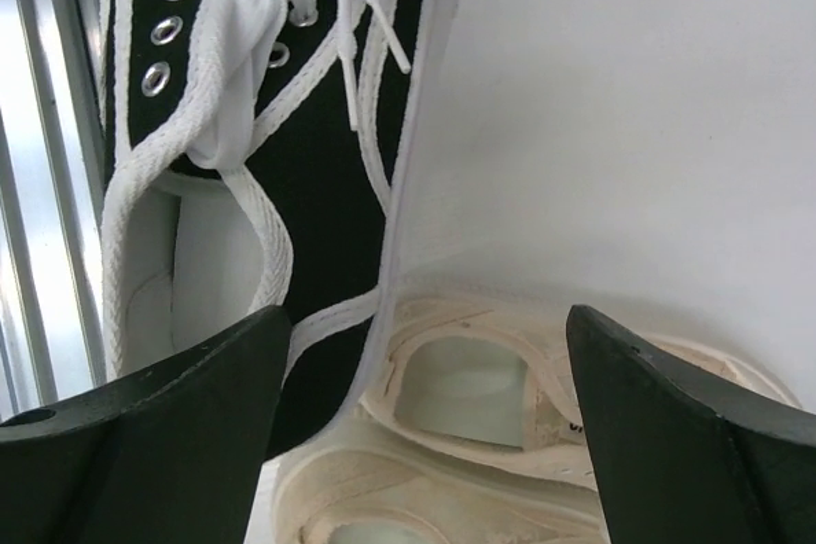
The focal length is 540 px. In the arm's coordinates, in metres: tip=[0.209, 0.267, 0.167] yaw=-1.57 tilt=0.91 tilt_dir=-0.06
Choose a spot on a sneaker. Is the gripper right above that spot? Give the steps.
Sneaker: pixel (257, 33)
Going straight down, the gripper lands at: (411, 295)
Error right in the image ≈ -0.043 m
Error up in the image ≈ 0.071 m
Image right, in the arm's axes = (cos(yaw), sin(yaw)) = (cos(-1.57), sin(-1.57)) = (0.001, -1.000)
Image up, in the arm's axes = (-sin(yaw), cos(yaw)) = (1.000, 0.001)
Move = error right × image right + error up × image up = -0.043 × (0.001, -1.000) + 0.071 × (1.000, 0.001) = (0.071, 0.043) m
Goal = tip + move = (0.209, 0.267) + (0.071, 0.043) = (0.280, 0.310) m
Length of the move = √(0.071² + 0.043²) = 0.083 m
Lined up (within 0.02 m)? 0.083 ≥ 0.02, so no
